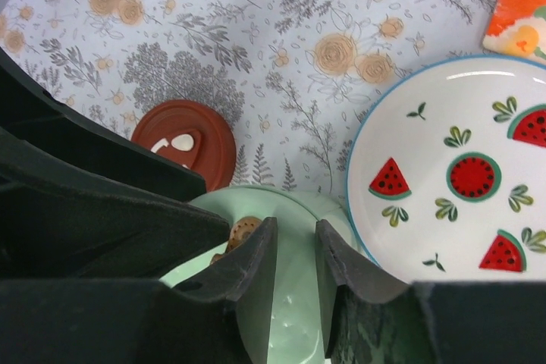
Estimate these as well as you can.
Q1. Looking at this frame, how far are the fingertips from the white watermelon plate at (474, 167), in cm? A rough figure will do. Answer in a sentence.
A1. The Euclidean distance from the gripper fingertips to the white watermelon plate at (474, 167) is 19 cm.

